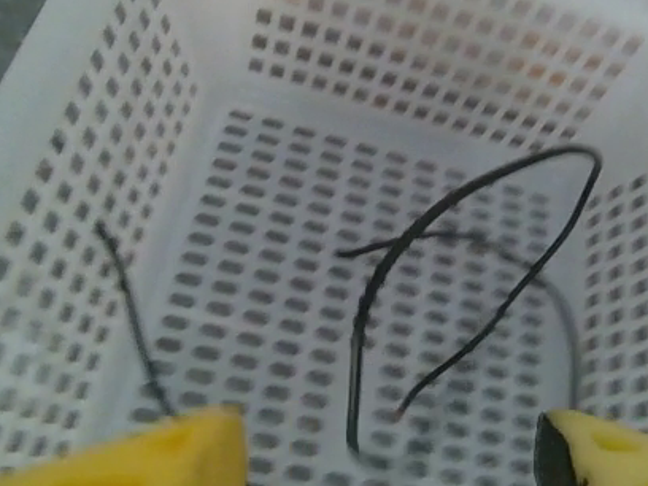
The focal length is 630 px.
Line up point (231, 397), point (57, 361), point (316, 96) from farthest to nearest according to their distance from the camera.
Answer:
point (316, 96), point (231, 397), point (57, 361)

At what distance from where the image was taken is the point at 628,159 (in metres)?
0.280

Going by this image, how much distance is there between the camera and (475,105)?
297mm

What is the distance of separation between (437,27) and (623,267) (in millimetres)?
136

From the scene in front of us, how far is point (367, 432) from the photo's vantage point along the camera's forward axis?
10.29 inches

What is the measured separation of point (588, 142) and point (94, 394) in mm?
245

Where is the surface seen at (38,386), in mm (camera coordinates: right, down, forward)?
(-89, 45, 206)

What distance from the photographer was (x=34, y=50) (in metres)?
0.185

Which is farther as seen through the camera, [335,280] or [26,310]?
[335,280]

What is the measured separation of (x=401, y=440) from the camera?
0.262 metres

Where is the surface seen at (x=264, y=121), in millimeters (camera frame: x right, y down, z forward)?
(-28, -59, 302)

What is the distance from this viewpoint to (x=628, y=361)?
0.251m

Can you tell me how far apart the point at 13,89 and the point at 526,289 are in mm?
227

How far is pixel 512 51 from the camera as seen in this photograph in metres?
0.269

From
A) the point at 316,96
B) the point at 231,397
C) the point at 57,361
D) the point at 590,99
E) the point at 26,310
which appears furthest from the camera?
the point at 316,96

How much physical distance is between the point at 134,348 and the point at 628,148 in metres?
0.233

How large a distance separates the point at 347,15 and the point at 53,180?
14.5cm

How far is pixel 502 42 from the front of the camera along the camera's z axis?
26.6 cm

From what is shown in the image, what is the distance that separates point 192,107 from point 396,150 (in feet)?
0.323

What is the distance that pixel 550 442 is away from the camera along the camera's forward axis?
0.277ft

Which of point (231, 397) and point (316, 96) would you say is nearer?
point (231, 397)

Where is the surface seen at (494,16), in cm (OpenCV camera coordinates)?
(7.3, -9.6, 25.6)

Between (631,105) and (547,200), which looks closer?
(631,105)
